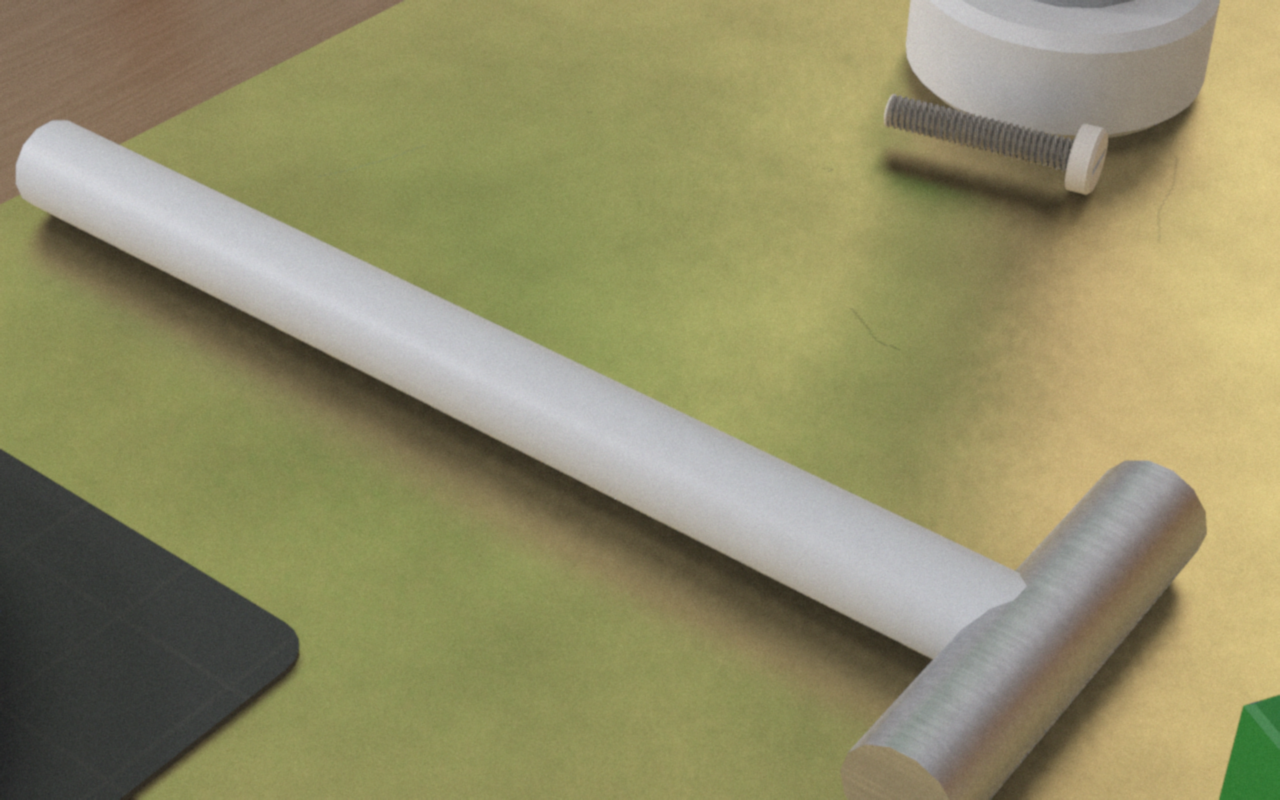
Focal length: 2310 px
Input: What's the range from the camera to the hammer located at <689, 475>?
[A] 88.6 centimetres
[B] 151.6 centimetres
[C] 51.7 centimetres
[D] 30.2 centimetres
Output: [C] 51.7 centimetres
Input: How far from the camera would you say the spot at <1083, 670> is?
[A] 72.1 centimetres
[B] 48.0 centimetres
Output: [B] 48.0 centimetres
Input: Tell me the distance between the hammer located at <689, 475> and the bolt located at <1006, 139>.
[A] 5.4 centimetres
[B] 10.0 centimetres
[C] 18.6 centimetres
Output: [C] 18.6 centimetres
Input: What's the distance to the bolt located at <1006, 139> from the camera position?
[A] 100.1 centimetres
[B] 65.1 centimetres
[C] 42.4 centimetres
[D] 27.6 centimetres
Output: [B] 65.1 centimetres
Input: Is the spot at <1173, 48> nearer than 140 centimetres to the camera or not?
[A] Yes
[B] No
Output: [A] Yes
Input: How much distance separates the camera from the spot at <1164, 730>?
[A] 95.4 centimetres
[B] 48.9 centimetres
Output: [B] 48.9 centimetres
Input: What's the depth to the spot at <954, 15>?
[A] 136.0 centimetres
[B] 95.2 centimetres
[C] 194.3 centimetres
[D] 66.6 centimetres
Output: [D] 66.6 centimetres
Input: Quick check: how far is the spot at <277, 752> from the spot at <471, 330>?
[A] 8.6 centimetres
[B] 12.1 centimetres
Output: [B] 12.1 centimetres
